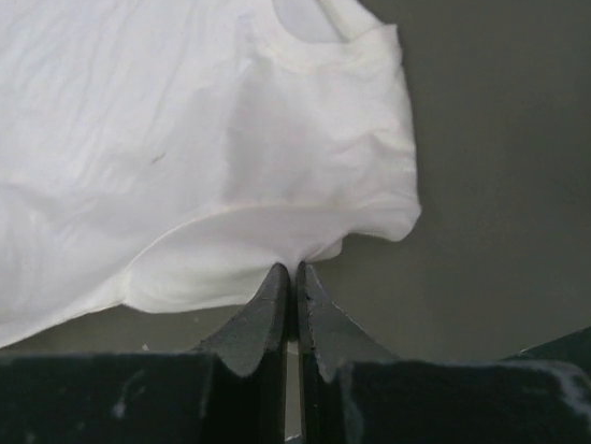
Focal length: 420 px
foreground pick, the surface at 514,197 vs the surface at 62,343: surface at 514,197
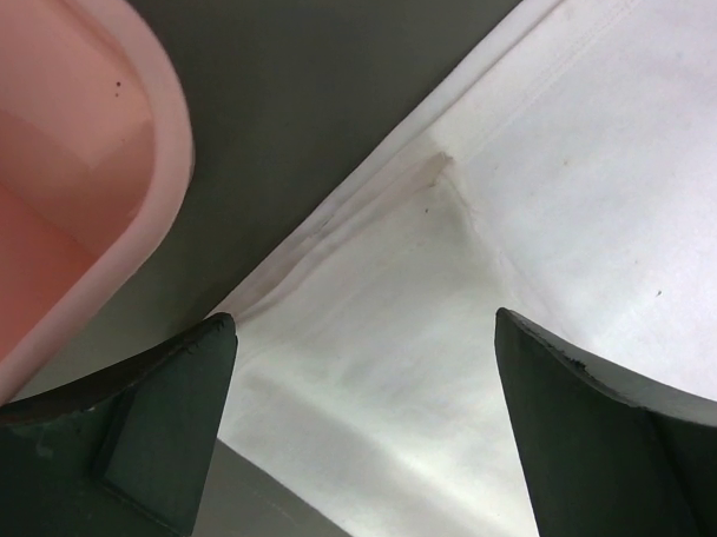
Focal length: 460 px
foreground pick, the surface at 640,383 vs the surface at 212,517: surface at 640,383
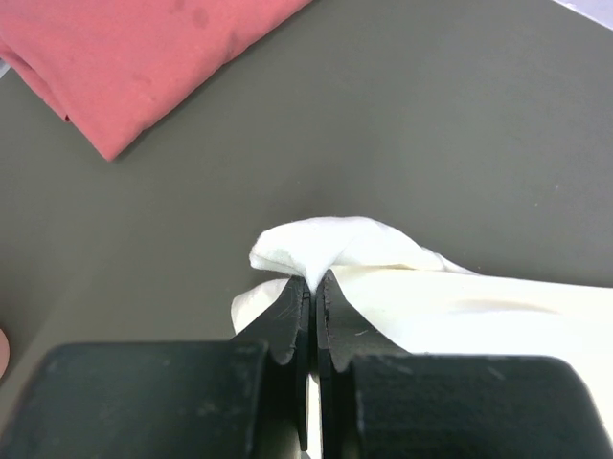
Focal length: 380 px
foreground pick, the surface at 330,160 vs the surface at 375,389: surface at 375,389
